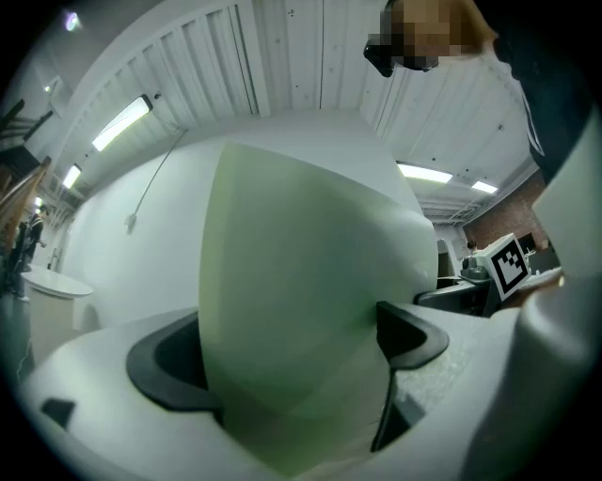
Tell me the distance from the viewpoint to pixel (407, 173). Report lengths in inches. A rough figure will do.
66 in
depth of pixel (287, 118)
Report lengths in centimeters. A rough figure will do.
120 cm
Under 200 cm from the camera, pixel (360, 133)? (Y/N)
Y
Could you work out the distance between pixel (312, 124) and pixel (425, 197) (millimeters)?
3317 mm
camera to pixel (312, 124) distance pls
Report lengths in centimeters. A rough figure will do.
113 cm
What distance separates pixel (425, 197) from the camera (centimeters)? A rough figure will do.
272 cm
